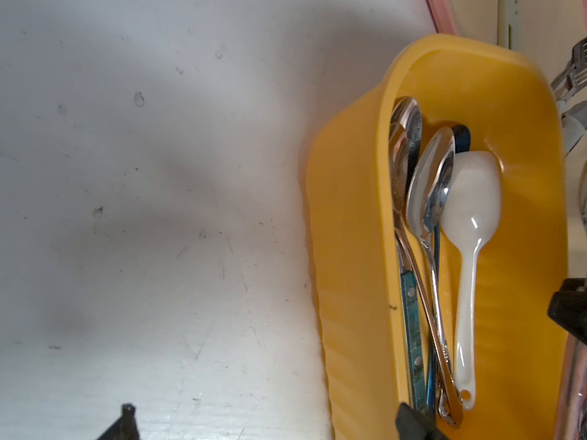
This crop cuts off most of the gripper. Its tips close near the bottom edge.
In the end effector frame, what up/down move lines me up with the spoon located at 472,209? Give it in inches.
Up by 0.8 inches.
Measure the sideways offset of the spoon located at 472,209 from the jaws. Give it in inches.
Right by 5.5 inches.
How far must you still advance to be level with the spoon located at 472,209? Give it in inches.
5.2 inches.
